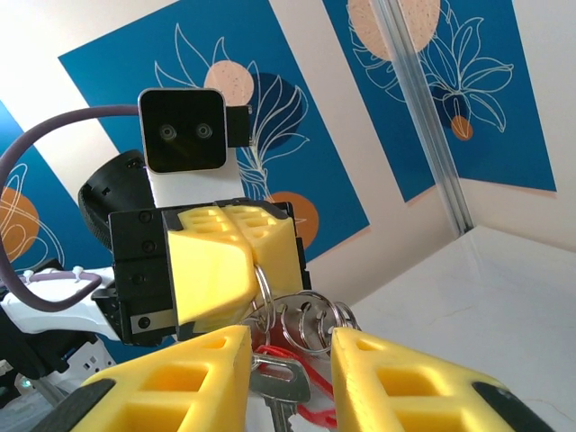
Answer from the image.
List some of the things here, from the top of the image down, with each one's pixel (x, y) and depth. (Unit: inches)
- blue floral wall art: [239, 49], 28.3 in
- blue floral wall art: [471, 54], 25.9 in
- blue floral wall art: [40, 221], 26.9 in

